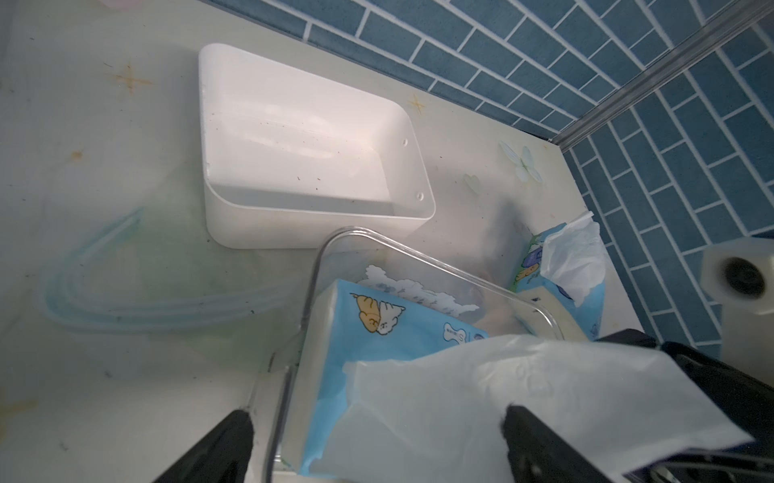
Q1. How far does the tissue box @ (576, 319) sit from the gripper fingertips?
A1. The gap is 0.317 metres.

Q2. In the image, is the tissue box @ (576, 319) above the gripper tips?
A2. Yes.

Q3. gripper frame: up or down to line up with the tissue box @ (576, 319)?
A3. You'd move down.

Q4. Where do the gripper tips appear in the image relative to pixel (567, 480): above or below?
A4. In the image, the gripper tips are above pixel (567, 480).

